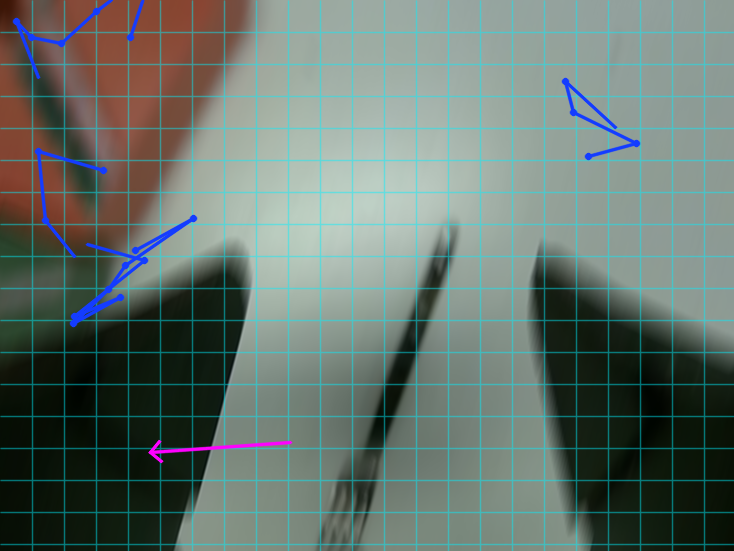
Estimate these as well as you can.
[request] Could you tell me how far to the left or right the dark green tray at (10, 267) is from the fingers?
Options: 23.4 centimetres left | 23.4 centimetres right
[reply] 23.4 centimetres left
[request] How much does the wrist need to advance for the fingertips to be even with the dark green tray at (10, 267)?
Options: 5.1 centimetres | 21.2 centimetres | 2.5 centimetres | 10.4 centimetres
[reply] 10.4 centimetres
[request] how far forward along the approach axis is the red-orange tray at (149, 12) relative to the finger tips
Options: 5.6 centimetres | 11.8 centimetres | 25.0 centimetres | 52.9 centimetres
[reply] 25.0 centimetres
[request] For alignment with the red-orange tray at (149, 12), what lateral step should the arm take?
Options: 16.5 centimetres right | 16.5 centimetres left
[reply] 16.5 centimetres left
